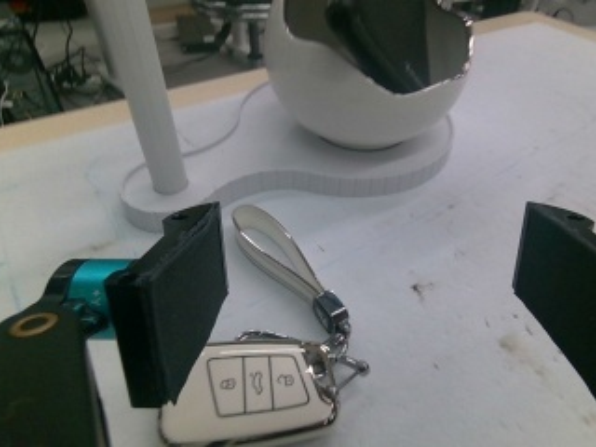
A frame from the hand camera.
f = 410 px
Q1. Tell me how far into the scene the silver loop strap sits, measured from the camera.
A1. about 22.8 cm

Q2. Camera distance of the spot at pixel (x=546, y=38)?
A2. about 49.4 cm

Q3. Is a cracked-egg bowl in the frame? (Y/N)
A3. Y

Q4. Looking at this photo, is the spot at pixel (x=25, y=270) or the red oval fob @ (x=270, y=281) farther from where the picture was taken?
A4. I can't spot any red oval fob.

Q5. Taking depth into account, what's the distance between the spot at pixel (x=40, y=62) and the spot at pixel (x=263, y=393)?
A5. about 154.2 cm

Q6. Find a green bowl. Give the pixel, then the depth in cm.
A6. I can't answer that: there isn't a green bowl in the photo.

